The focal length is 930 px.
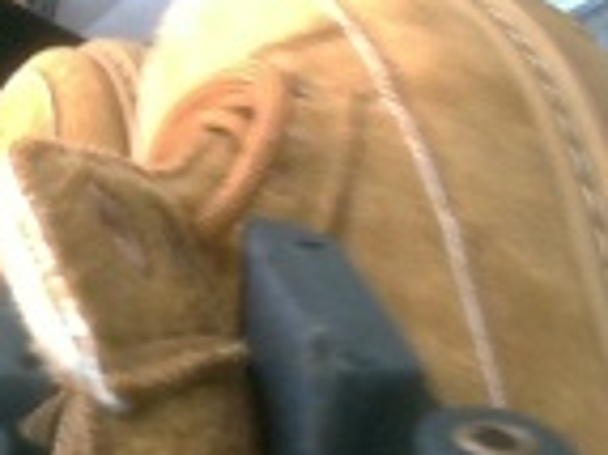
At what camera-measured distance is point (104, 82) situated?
1.030 feet

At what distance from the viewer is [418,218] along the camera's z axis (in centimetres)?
14.8

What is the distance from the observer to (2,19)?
1411 millimetres

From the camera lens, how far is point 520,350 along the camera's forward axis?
0.138 m

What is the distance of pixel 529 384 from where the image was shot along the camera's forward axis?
13.5cm

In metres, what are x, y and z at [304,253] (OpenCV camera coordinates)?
(0.000, 0.003, 0.102)

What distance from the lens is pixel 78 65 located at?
31.8cm

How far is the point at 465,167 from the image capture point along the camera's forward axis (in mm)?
160

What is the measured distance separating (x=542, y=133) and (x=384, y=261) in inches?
2.02

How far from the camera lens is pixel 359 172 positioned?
15.2cm

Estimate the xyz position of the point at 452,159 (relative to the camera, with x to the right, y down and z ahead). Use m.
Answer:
(0.023, -0.011, 0.160)

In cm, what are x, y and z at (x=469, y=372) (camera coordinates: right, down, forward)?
(2.1, 1.9, 13.2)

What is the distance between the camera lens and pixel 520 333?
0.460 ft

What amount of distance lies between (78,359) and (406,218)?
7.5 centimetres
